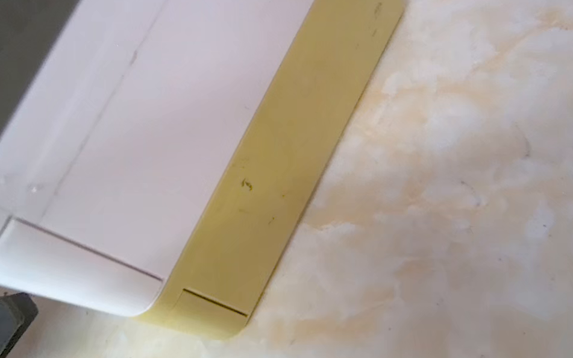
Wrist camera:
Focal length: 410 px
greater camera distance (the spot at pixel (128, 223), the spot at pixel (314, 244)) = spot at pixel (314, 244)
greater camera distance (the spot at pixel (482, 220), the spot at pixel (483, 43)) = spot at pixel (483, 43)
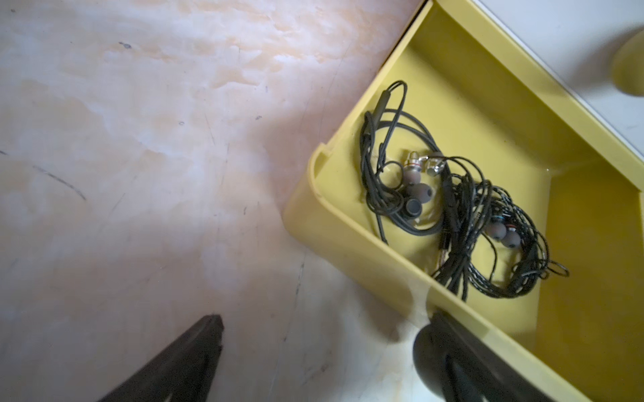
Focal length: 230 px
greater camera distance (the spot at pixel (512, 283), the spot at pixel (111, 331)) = spot at pixel (512, 283)
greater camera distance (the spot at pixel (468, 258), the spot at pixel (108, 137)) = spot at pixel (468, 258)
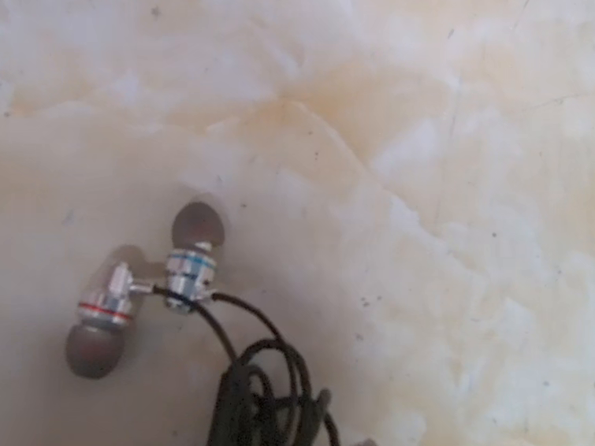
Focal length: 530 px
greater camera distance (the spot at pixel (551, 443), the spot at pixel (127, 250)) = spot at pixel (551, 443)
